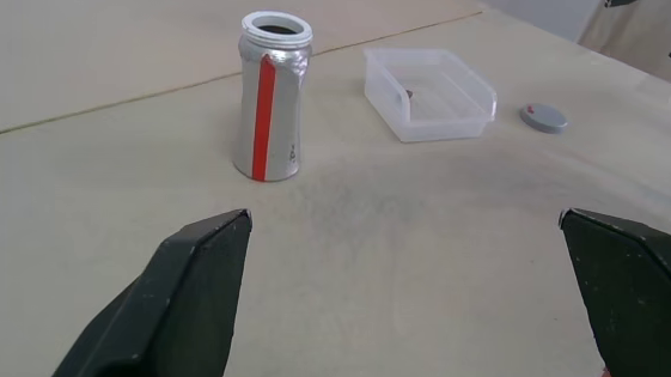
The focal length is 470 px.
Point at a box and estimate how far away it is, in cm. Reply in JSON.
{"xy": [431, 95], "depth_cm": 49.3}
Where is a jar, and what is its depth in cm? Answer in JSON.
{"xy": [270, 96], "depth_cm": 30.3}
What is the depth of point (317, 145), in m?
0.383
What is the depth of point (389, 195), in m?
0.351
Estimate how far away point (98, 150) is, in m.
0.326
